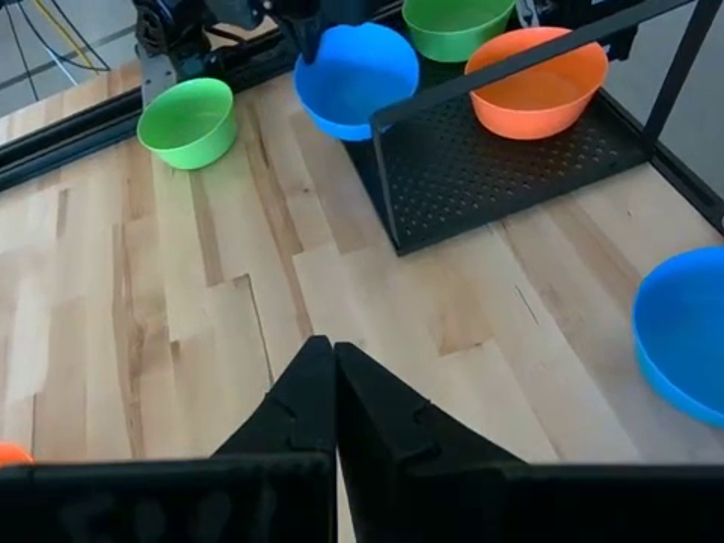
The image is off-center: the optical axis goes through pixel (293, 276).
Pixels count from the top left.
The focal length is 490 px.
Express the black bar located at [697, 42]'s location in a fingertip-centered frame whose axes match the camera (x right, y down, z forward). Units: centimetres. (26.2, -17.6, 21.7)
